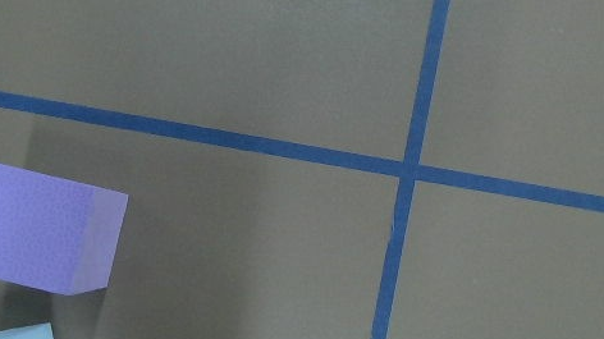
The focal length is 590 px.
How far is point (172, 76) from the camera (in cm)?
37.2
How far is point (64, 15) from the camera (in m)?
0.371
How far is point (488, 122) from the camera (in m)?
0.372
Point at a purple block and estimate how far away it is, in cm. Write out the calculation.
Position in the image: (45, 232)
Endpoints: (31, 287), (57, 178)
Size in the image = √((57 − 31)² + (287 − 178)²) = 112 px
Real size ≈ 6.0 cm
Depth = focal length × real size ÷ size in the image = 590 × 6.0 ÷ 112 = 31.6 cm
